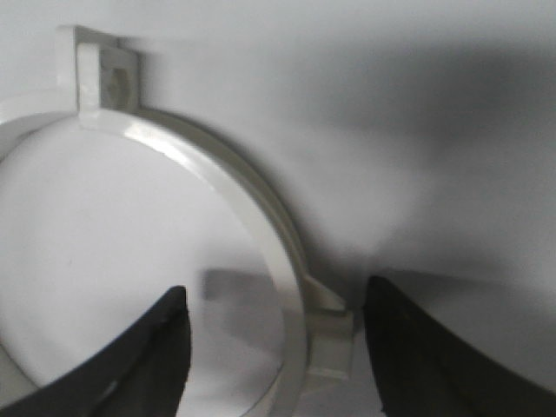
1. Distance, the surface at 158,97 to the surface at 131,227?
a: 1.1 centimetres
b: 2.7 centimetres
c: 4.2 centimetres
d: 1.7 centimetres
c: 4.2 centimetres
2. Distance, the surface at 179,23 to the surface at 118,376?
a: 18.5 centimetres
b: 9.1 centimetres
b: 9.1 centimetres
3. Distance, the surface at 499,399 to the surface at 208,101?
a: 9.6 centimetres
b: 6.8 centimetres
a: 9.6 centimetres
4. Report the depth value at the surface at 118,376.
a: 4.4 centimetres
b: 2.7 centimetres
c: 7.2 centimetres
c: 7.2 centimetres
